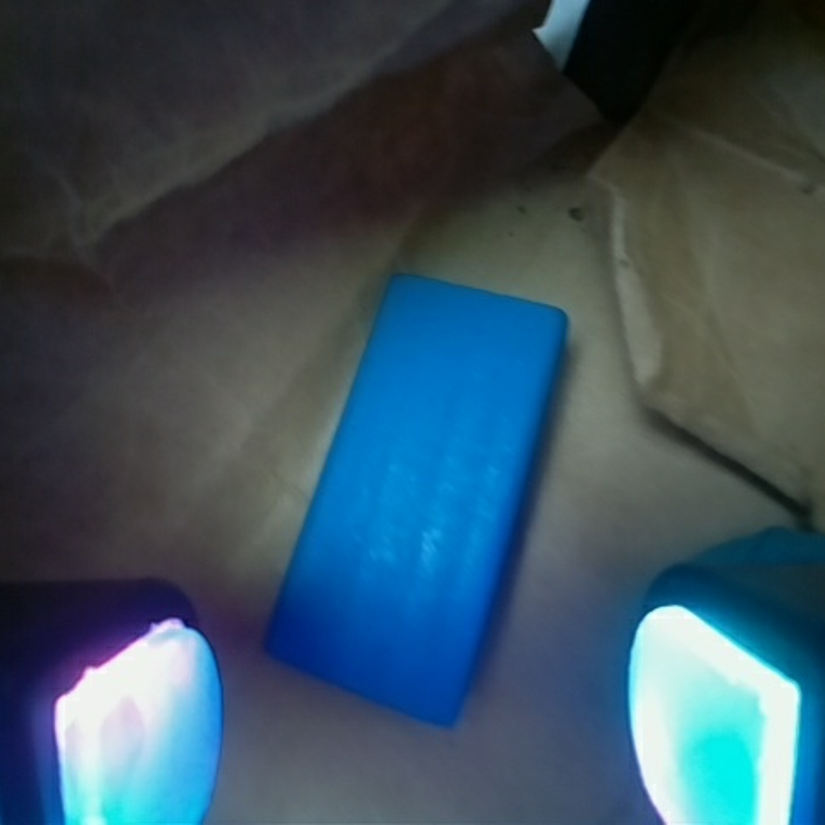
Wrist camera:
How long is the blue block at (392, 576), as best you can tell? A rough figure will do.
~0.06 meters.
